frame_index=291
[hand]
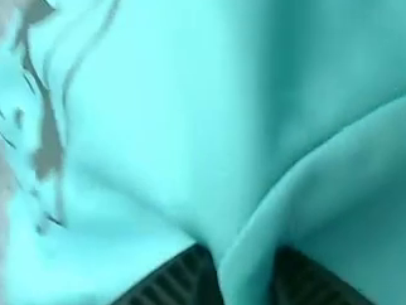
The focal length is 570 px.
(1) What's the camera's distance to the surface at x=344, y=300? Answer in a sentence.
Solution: From where the picture was taken, the surface at x=344, y=300 is about 105mm away.
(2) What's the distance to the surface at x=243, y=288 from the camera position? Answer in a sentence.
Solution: The surface at x=243, y=288 is at a depth of 119mm.
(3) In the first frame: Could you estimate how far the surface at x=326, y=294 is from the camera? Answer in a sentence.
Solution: The distance between the lens and the surface at x=326, y=294 is 108mm.
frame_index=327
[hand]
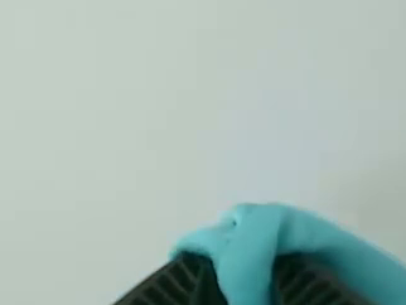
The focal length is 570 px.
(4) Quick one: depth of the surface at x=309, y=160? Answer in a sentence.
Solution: The z-distance from the camera to the surface at x=309, y=160 is 442mm.
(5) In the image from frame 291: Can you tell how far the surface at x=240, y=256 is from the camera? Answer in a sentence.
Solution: The distance between the lens and the surface at x=240, y=256 is 118mm.
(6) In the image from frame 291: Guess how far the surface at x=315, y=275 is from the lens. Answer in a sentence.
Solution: Looking through the camera, the surface at x=315, y=275 is about 115mm away.
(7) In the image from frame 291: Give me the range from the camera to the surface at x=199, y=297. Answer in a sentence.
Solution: The z-distance from the camera to the surface at x=199, y=297 is 111mm.
